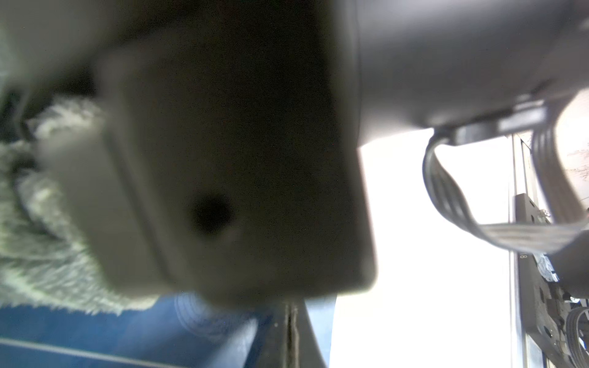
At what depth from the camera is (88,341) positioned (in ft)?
0.23

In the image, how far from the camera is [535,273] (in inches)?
8.63

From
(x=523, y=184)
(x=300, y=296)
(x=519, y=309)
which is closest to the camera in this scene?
(x=300, y=296)

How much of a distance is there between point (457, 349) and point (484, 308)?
0.05m

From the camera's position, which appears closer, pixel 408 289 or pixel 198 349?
pixel 198 349

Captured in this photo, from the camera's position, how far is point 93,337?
0.07 metres

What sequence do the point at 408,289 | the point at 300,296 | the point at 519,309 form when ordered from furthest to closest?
the point at 519,309 > the point at 408,289 > the point at 300,296

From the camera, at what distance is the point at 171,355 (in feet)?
0.26

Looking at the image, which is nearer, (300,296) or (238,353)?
(300,296)

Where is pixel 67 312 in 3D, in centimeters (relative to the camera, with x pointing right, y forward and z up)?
(-7.5, 6.9, -4.1)

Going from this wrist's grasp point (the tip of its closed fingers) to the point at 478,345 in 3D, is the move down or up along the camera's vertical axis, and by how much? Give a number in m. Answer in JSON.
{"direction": "down", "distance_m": 0.069}

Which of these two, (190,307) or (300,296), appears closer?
(300,296)

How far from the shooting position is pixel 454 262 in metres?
0.18

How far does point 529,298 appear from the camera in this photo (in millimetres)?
203

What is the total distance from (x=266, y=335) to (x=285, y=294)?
0.04 m

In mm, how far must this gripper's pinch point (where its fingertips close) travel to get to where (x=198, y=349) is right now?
41

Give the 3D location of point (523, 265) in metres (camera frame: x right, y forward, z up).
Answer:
(0.250, 0.222, -0.085)

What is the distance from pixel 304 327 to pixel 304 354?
0.01m

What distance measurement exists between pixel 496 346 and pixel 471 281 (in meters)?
0.05

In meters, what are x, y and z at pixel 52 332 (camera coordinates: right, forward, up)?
(-0.078, 0.067, -0.046)

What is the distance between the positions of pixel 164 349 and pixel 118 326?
1.8cm

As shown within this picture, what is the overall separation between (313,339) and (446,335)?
0.15 metres

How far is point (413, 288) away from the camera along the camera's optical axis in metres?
0.15

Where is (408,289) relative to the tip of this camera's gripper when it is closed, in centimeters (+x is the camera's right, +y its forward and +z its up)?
(8.4, 5.3, -2.2)

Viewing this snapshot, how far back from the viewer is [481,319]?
170mm

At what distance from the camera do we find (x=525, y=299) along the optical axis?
0.666 ft

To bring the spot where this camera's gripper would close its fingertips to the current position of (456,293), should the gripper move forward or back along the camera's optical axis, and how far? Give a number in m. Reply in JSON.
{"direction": "forward", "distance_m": 0.072}
